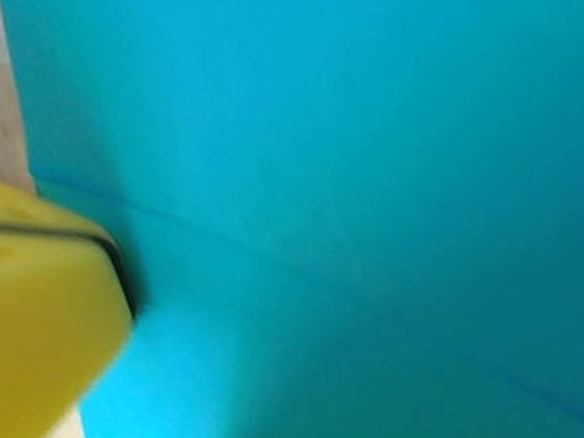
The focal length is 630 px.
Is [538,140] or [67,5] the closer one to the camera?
[538,140]

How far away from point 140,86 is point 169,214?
15mm

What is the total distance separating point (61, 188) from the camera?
0.089 m

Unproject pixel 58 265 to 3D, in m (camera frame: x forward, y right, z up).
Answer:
(0.073, -0.028, -0.006)

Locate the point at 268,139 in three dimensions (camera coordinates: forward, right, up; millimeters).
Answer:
(62, -2, 8)

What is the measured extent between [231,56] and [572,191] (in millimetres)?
32

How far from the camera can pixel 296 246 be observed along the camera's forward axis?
6.4cm

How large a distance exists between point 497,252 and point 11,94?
71 millimetres

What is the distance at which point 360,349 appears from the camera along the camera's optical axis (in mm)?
63

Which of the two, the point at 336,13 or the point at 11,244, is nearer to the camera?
the point at 336,13

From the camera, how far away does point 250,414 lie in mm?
79

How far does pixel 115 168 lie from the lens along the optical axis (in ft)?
0.258

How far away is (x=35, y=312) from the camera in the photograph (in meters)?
0.071

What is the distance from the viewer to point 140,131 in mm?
73

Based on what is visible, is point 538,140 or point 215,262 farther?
point 215,262

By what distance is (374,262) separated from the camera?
0.059 meters

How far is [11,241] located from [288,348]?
0.121 ft

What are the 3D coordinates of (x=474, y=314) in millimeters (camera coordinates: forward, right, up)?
(54, 15, -8)

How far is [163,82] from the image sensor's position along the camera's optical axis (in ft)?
0.223

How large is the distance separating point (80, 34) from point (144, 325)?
4.0 centimetres

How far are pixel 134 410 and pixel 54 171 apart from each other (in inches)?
1.59
